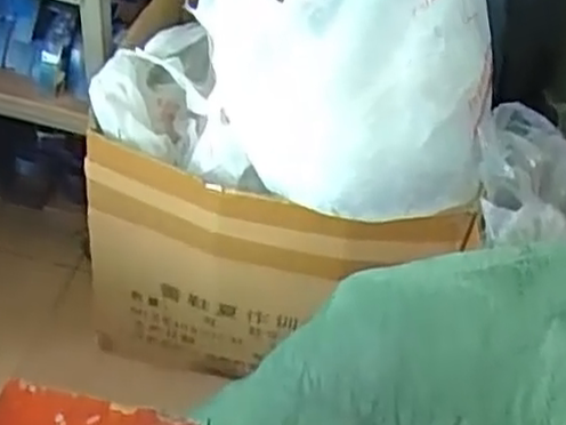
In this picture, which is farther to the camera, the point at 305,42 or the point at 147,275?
the point at 147,275

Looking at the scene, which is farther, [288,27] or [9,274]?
[9,274]

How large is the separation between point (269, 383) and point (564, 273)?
310mm

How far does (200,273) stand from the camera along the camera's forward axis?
130.8 centimetres

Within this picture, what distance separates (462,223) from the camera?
116.5 centimetres

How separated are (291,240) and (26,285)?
79.0 centimetres

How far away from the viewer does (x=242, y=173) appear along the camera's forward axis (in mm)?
1157

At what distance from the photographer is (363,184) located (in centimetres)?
108.2

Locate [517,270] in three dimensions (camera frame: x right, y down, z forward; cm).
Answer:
(17.8, 4.4, 60.3)

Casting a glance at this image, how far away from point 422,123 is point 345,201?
0.150 metres

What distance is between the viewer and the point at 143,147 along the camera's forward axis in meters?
1.125

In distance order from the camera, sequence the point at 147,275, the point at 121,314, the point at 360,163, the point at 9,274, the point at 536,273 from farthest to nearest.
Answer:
the point at 9,274
the point at 121,314
the point at 147,275
the point at 360,163
the point at 536,273

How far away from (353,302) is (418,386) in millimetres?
108

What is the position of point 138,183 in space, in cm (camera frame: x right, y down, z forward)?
(-20.4, -4.2, 115.5)

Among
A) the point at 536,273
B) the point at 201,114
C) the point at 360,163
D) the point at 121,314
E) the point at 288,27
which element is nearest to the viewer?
the point at 536,273

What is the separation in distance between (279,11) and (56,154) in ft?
2.406

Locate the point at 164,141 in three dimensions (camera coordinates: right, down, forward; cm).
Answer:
(-16.7, -10.2, 114.9)

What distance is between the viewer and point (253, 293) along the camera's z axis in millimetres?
1321

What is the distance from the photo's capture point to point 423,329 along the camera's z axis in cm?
64.4

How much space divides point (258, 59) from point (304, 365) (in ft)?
1.537

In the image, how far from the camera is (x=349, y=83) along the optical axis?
39.11 inches

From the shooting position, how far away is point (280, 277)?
1276 millimetres

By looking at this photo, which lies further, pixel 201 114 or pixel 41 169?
pixel 41 169
